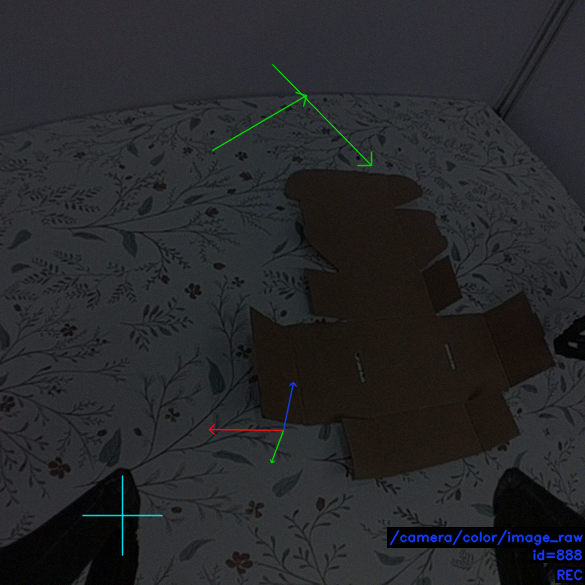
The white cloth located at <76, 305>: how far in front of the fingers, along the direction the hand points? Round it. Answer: Approximately 25 centimetres
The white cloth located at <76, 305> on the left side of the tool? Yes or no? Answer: Yes
